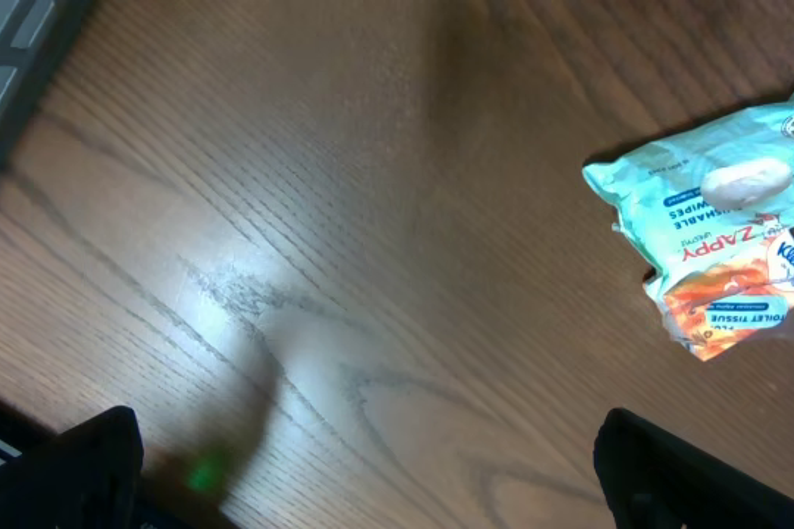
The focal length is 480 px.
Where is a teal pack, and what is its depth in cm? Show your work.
Location: (716, 185)
Opposite edges: (704, 124), (752, 245)
Apparent span = sqrt((752 - 704)**2 + (245 - 124)**2) = 130 px
True span ~ 6.9 cm
Distance = focal length * true span / apparent span = 480 * 6.9 / 130 = 25.5 cm
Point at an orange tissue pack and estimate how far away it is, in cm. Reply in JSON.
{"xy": [737, 294], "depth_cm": 25.8}
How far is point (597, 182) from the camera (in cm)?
26.5
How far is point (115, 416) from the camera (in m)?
0.09
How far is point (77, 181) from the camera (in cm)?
28.4
